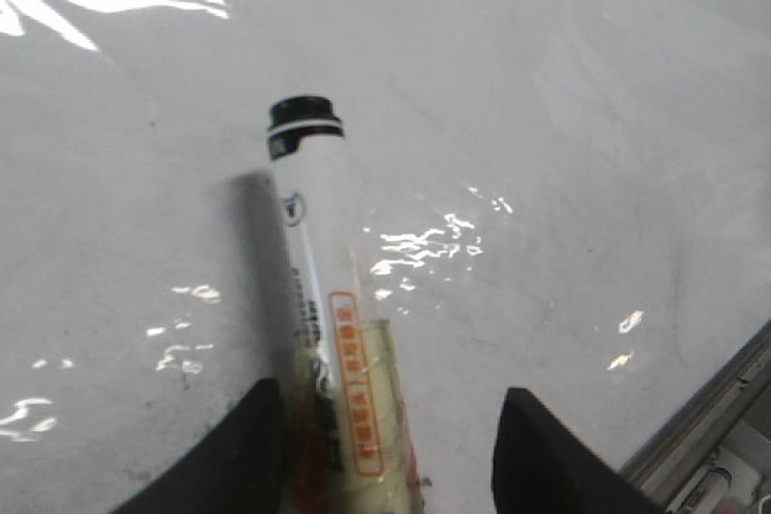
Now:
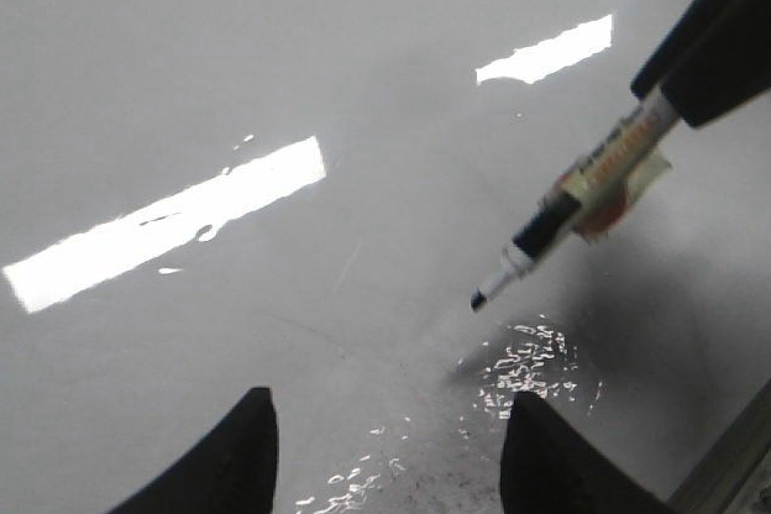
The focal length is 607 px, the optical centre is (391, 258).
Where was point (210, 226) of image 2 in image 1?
out of view
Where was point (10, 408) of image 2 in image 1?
out of view
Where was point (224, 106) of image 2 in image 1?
out of view
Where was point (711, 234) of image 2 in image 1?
[731, 154]
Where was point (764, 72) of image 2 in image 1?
moved
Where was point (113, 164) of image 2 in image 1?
out of view
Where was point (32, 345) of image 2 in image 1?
out of view
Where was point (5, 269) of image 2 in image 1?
out of view
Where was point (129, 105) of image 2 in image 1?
out of view
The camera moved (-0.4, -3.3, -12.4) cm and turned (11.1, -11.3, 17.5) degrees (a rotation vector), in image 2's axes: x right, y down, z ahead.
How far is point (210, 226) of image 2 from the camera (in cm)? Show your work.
Same point in image 1: out of view, so can't triangulate
Depth ≈ 25.7 cm
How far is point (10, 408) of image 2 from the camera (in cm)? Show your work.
Same point in image 1: out of view, so can't triangulate
Depth ≈ 20.4 cm
